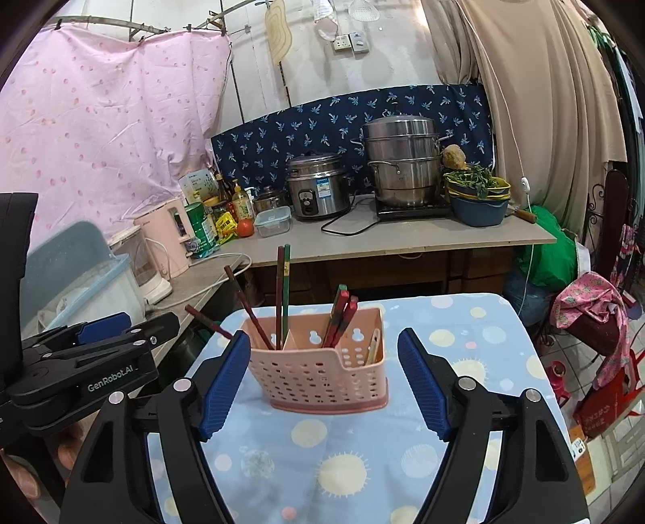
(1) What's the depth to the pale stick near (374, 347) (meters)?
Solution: 0.317 m
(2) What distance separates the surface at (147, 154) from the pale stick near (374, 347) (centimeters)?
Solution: 107.8 cm
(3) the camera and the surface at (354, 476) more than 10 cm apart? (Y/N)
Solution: Y
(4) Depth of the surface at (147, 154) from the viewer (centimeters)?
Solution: 75.6 cm
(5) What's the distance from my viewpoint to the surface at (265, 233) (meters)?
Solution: 0.959 m
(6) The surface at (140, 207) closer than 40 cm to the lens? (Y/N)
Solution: N
